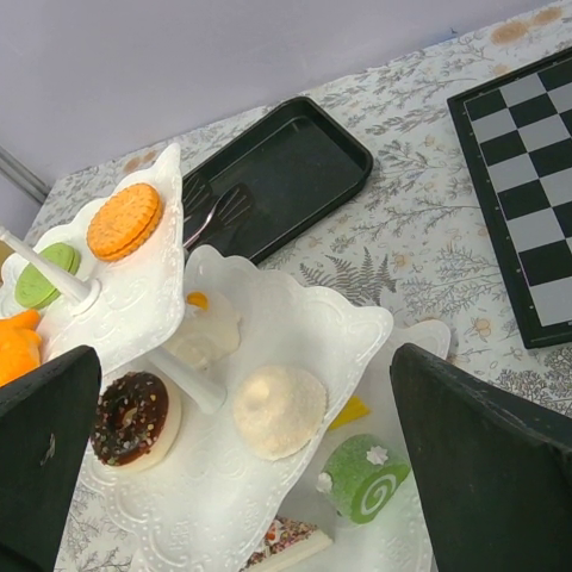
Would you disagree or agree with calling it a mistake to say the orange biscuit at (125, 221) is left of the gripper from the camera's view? disagree
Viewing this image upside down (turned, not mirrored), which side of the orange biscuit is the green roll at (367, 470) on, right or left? left
